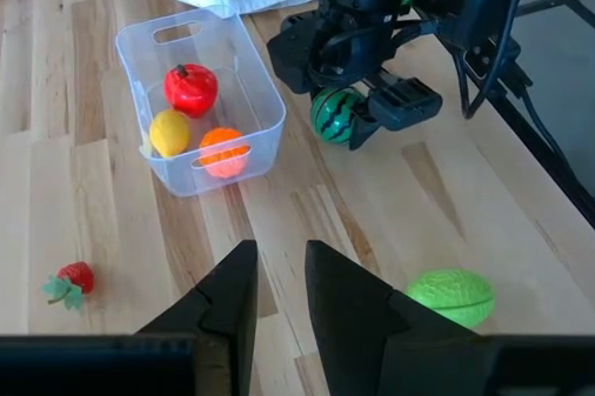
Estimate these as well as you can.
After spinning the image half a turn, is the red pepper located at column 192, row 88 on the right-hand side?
yes
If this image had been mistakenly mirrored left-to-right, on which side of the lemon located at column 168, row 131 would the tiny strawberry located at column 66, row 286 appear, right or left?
right
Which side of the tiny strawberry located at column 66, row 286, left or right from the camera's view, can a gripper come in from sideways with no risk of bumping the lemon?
left
